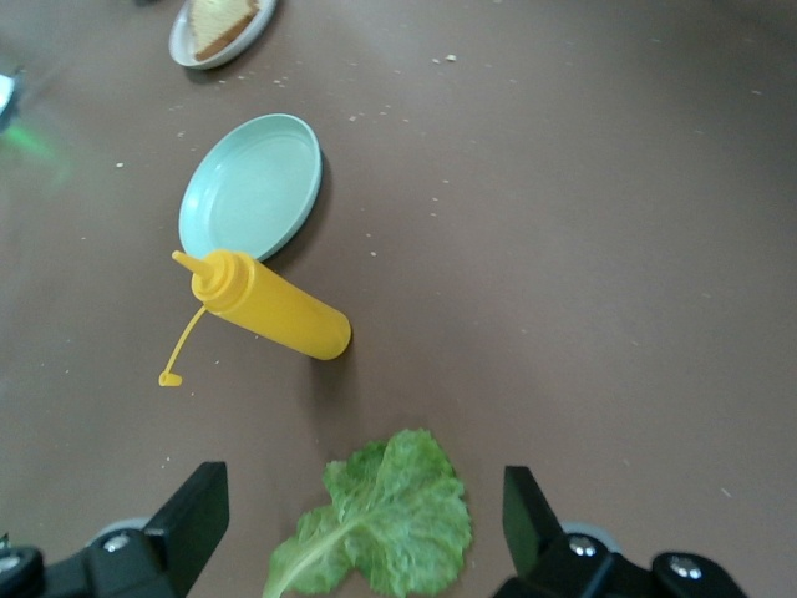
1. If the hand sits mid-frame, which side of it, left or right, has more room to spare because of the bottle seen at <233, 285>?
Right
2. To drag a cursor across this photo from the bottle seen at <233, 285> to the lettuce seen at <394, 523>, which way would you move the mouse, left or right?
Right
